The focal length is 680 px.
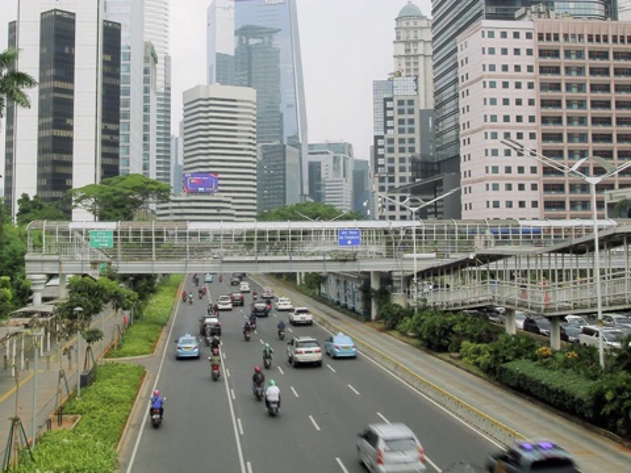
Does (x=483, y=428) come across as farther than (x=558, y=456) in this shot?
Yes

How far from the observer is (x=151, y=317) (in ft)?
189

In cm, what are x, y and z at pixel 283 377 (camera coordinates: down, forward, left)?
(727, 3515, 166)

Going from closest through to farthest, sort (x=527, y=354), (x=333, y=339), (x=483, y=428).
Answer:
(x=483, y=428) < (x=527, y=354) < (x=333, y=339)

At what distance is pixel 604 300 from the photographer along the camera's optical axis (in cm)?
2970

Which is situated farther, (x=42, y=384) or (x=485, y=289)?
(x=485, y=289)

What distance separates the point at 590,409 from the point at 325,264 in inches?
1358

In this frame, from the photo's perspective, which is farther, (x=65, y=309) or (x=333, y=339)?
(x=333, y=339)

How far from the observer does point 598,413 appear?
24108 mm

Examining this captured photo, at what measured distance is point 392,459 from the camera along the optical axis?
17868mm

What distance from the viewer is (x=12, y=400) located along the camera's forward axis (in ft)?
95.2

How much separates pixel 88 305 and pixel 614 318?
1610 inches

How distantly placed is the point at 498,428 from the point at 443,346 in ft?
59.6

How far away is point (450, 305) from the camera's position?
158ft

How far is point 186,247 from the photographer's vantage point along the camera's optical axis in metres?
59.9

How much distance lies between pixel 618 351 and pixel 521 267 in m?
14.9

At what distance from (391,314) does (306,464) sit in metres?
33.4

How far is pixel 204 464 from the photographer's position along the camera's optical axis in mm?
20055

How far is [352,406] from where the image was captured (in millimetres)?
27982

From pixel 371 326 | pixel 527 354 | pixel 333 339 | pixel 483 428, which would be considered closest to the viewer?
pixel 483 428

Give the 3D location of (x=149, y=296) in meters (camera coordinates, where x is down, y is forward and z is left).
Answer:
(5.83, 65.85, 16.20)

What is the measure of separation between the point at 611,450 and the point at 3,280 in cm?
5641

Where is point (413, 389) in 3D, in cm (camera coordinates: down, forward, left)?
(705, 3177, -450)
